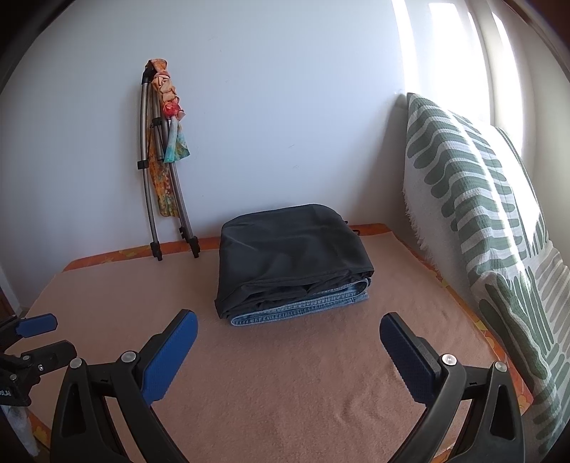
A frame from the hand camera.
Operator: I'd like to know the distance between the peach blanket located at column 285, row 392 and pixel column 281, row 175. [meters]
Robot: Roughly 0.493 m in a straight line.
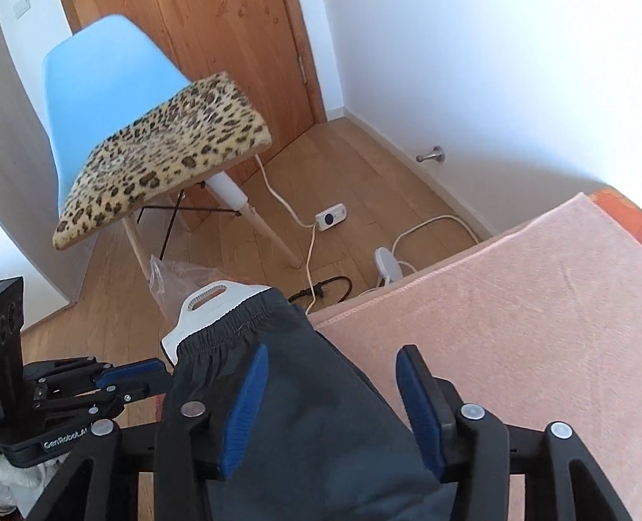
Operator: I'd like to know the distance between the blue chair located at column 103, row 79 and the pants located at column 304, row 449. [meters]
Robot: Roughly 0.848 m in a straight line.
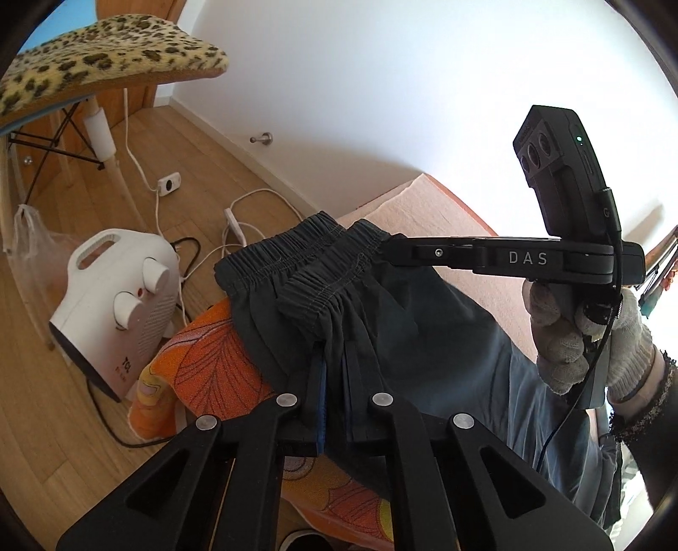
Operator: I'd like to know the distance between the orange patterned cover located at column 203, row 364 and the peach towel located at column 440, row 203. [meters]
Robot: Roughly 0.436 m in a straight line.
